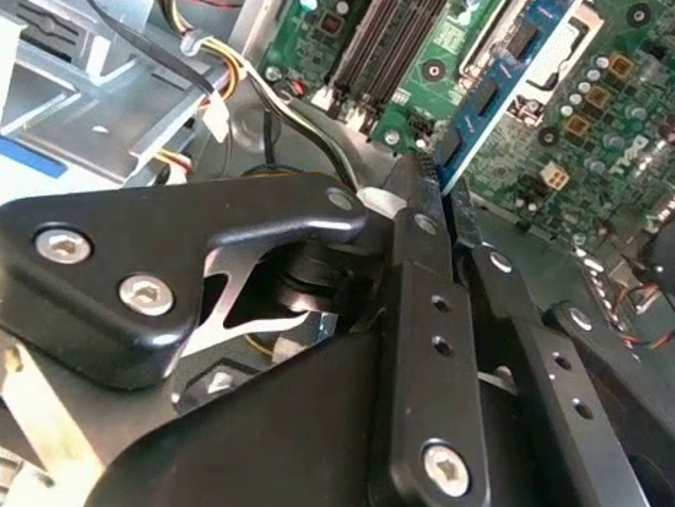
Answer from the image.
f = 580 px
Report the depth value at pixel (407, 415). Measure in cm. I'd say 7.1 centimetres.
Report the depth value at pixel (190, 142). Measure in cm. I'd say 32.8 centimetres.
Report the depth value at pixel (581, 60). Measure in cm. I'd say 28.4 centimetres.
